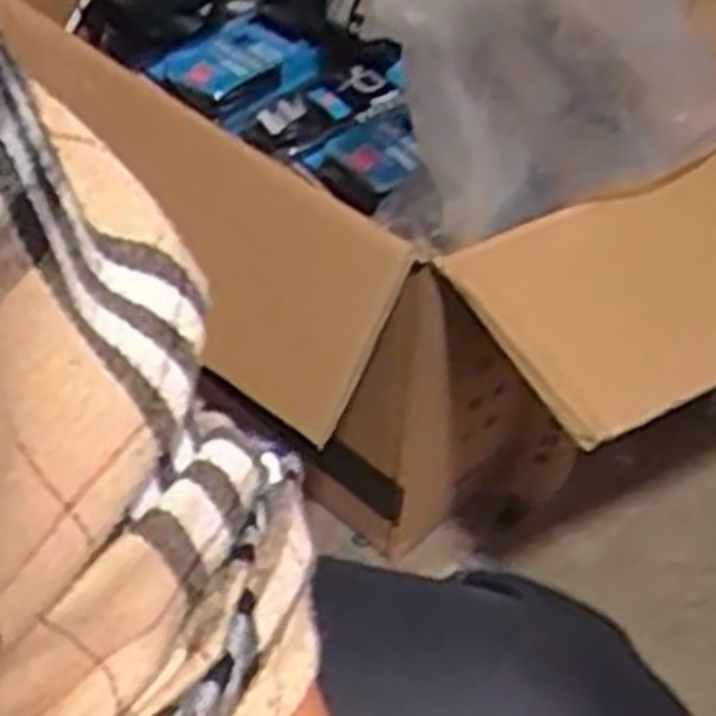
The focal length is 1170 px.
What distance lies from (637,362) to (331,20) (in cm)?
34.9

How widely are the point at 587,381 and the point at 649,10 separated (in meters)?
0.182

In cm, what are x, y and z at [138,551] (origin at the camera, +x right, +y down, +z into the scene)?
(-3.8, 3.3, 19.8)

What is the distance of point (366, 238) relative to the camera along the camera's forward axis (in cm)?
64.7

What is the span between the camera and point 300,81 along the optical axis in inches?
32.02

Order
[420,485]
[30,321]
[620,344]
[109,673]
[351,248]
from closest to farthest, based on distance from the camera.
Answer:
[30,321]
[109,673]
[620,344]
[351,248]
[420,485]

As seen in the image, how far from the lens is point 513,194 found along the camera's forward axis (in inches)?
25.40

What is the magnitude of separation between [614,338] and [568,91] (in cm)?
14.0

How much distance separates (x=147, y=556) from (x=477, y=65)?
431 mm

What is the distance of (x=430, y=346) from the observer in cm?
67.9

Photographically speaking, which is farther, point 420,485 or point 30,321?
point 420,485

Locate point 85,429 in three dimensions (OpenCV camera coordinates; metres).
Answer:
(-0.044, 0.011, 0.186)

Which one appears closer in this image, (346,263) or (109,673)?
(109,673)

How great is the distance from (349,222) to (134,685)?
46.6 cm

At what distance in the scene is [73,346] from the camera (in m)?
0.186

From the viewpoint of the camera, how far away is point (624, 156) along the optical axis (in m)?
0.657

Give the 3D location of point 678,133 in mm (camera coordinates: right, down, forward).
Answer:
(177, -124, 658)

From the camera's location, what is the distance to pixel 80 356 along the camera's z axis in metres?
0.187

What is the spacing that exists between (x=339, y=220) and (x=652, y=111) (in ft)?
0.586

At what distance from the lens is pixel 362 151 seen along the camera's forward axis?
0.754m

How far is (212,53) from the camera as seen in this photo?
2.659ft

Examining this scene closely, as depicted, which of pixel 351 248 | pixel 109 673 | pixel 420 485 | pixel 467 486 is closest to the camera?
pixel 109 673

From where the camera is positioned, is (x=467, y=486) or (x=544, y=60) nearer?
(x=544, y=60)
